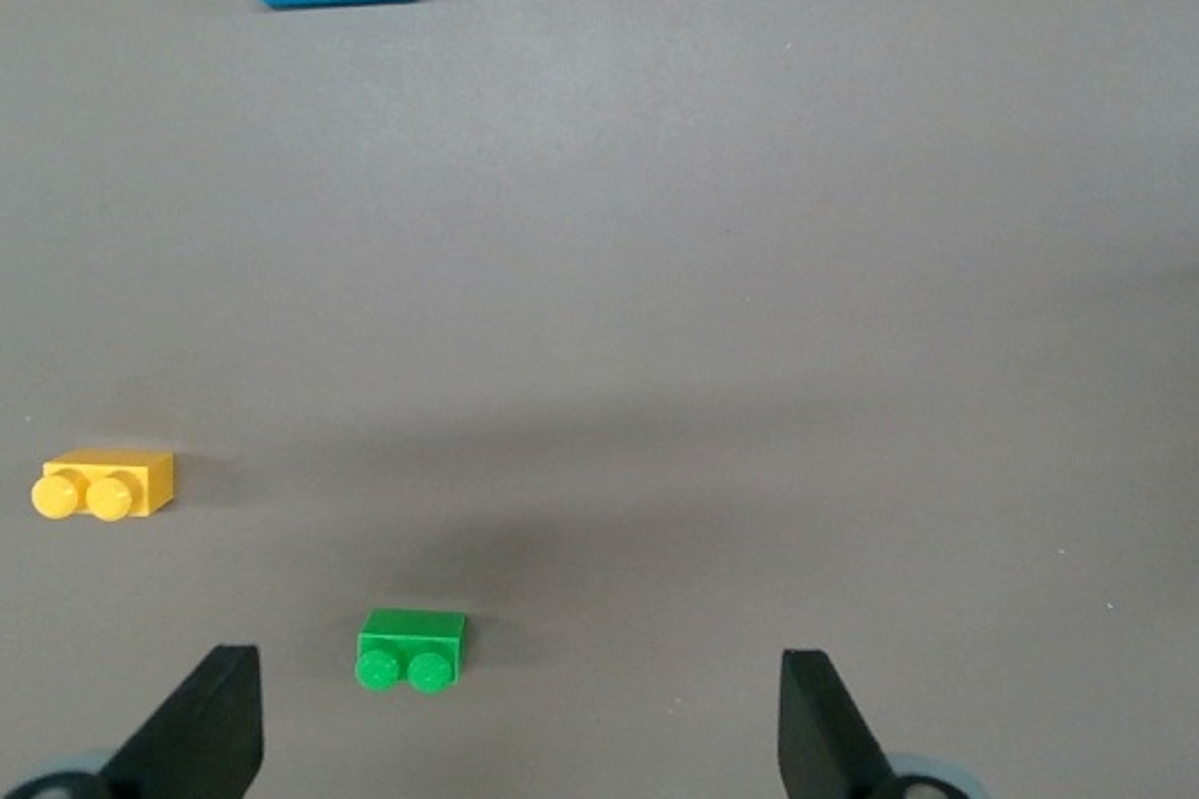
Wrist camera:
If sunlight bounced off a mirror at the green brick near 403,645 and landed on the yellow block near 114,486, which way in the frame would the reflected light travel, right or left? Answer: left
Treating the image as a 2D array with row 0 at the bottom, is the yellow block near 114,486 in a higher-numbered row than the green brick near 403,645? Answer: yes
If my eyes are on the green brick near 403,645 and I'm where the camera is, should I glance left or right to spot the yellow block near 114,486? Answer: left
